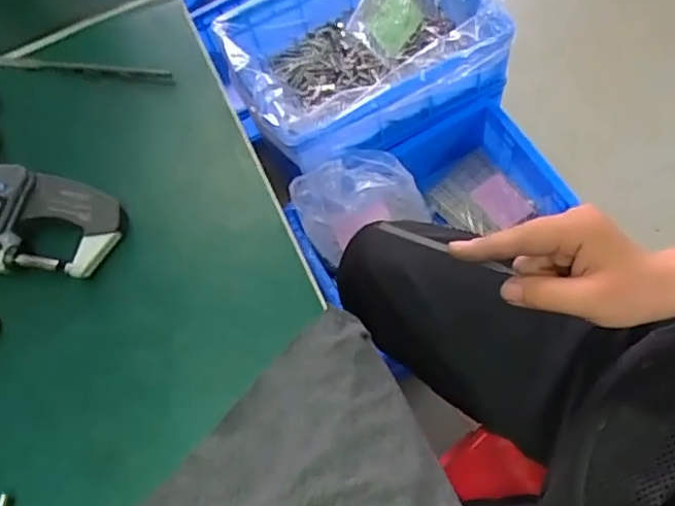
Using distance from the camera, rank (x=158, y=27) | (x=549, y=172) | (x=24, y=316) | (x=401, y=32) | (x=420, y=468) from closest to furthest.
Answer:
(x=420, y=468) < (x=24, y=316) < (x=158, y=27) < (x=549, y=172) < (x=401, y=32)

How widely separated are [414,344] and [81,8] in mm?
369

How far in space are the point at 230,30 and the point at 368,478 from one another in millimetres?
863

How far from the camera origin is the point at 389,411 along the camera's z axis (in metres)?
0.264

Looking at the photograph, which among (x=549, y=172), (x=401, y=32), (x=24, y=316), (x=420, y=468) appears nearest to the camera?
(x=420, y=468)

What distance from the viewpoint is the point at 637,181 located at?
1497 mm

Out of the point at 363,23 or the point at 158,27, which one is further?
the point at 363,23

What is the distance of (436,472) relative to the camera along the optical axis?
25.5 centimetres

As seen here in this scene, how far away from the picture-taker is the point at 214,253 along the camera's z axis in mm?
313

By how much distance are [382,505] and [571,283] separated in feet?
0.539

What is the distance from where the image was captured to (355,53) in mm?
1017

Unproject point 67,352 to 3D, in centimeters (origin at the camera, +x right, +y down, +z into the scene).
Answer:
(-13.2, 5.1, 29.3)

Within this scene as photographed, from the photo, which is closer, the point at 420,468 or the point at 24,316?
the point at 420,468

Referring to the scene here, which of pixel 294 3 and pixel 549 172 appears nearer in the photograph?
pixel 549 172

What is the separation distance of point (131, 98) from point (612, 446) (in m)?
0.354

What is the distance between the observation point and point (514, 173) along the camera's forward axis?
96.1cm

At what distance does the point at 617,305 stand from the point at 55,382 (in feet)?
0.978

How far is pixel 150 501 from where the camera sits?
25.9 cm

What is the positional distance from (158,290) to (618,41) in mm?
1495

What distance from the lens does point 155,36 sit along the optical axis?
15.04 inches

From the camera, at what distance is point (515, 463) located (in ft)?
1.695

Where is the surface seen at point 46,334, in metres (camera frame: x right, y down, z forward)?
(-0.145, 0.043, 0.303)

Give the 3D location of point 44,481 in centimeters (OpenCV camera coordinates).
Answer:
(-13.5, 10.7, 26.9)
